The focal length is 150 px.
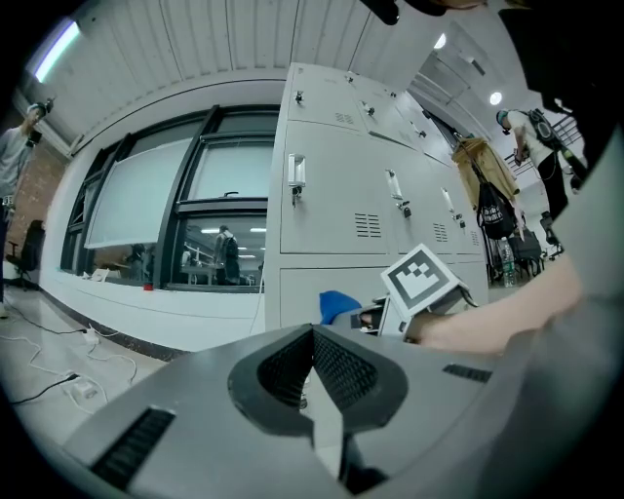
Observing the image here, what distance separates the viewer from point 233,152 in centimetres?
121.6

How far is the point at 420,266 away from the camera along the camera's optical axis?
0.141 metres

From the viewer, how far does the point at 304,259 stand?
305 millimetres

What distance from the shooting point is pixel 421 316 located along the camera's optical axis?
135 millimetres

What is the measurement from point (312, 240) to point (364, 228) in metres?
0.133

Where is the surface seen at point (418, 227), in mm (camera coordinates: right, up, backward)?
(321, 72, -380)

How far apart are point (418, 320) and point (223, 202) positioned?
1286 mm

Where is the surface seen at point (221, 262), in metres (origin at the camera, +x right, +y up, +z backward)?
(-0.685, -0.085, -1.033)

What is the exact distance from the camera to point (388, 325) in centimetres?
14.1

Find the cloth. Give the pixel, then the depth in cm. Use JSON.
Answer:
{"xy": [335, 305], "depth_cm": 23.6}

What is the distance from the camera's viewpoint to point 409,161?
0.448 meters

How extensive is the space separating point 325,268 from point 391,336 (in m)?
0.193

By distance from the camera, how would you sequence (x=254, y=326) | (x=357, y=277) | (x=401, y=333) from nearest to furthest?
(x=401, y=333) → (x=357, y=277) → (x=254, y=326)

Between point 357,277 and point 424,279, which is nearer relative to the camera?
point 424,279

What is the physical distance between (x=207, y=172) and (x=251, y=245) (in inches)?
34.08

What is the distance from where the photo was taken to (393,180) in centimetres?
40.1

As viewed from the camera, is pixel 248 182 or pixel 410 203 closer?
pixel 410 203

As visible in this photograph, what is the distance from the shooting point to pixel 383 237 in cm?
34.9
